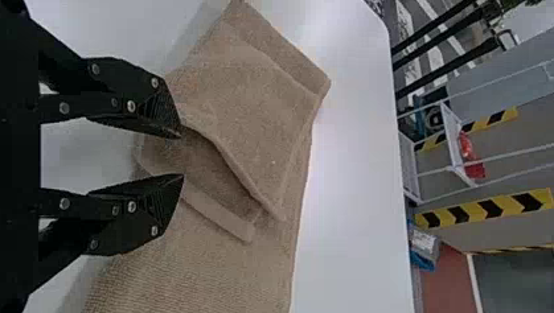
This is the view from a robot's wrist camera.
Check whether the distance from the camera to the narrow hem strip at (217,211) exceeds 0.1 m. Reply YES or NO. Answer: YES
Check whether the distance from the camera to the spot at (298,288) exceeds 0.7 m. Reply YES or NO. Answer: NO
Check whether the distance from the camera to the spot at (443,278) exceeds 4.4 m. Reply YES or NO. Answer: NO
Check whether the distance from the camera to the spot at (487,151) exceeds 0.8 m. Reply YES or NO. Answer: YES
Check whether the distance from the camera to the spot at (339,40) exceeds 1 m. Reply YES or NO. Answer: NO
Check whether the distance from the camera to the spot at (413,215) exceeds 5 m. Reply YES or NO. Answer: NO
